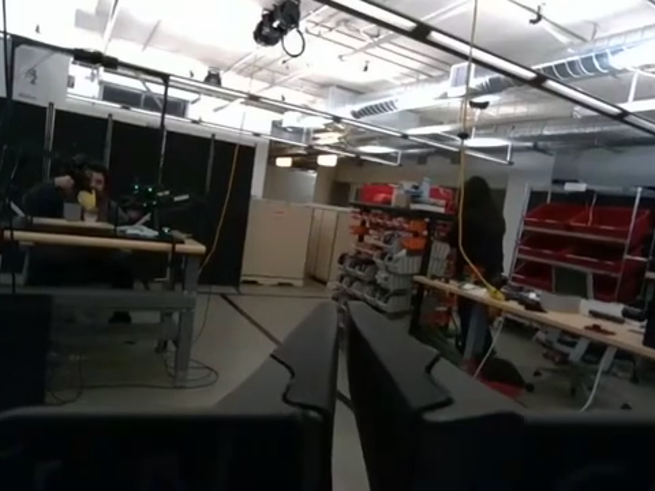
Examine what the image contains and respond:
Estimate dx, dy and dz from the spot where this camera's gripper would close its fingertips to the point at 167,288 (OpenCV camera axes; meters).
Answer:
(-1.027, 0.254, 2.651)

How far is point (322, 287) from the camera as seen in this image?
6.007m

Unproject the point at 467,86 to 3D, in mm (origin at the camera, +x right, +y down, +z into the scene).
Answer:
(1220, -1392, 3923)

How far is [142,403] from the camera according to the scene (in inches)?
95.34

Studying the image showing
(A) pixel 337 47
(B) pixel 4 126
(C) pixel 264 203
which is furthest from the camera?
(C) pixel 264 203

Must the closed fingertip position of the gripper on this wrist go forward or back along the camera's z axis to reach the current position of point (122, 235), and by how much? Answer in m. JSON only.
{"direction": "forward", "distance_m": 2.402}

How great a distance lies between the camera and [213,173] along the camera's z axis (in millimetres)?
4951

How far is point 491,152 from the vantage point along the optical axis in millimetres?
5376

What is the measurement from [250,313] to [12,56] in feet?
10.246

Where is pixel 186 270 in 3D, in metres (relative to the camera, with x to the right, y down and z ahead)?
(-0.887, 0.159, 2.728)

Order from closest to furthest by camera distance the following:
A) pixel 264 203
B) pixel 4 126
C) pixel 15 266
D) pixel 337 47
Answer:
pixel 15 266, pixel 4 126, pixel 337 47, pixel 264 203

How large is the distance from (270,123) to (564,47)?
3136 millimetres

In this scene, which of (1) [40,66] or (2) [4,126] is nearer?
(2) [4,126]

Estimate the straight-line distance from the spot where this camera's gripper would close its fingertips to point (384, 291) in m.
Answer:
3.341

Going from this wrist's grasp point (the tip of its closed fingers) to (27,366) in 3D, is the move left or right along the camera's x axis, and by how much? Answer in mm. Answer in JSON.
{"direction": "left", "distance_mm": 1366}

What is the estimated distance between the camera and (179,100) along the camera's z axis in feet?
15.949

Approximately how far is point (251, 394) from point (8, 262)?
9.013 feet

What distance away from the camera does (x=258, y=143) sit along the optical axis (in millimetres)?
5393

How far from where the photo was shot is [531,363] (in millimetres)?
3720

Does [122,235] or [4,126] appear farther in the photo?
[4,126]

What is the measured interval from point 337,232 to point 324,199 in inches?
18.37

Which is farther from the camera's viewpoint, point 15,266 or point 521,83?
point 521,83

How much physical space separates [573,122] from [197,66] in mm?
4186

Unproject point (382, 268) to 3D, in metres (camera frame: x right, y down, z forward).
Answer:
(0.424, 0.176, 3.458)

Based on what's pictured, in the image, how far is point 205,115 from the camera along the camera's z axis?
505.3 centimetres

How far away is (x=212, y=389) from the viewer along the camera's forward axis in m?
2.738

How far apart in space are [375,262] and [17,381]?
2.461 metres
